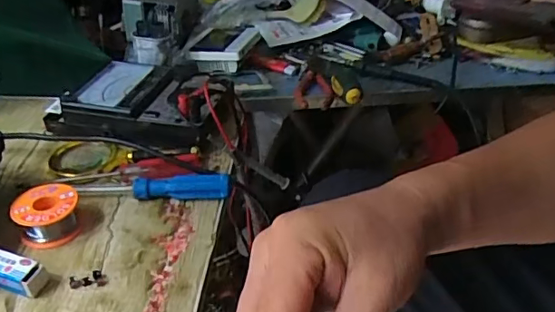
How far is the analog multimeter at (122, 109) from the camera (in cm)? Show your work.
Edge pixels: (47, 112), (201, 125)
Real span ≈ 17.8 cm
Span in the image = sqrt((201 - 47)^2 + (125 - 112)^2) = 155 px
Focal length ≈ 510 px
Distance from the camera = focal length * real span / span in the image = 510 * 17.8 / 155 = 58.6 cm
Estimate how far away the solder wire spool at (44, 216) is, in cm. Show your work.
Edge pixels: (8, 216), (77, 216)
Real span ≈ 5.9 cm
Span in the image = 77 - 8 = 69 px
Distance from the camera = focal length * real span / span in the image = 510 * 5.9 / 69 = 43.6 cm
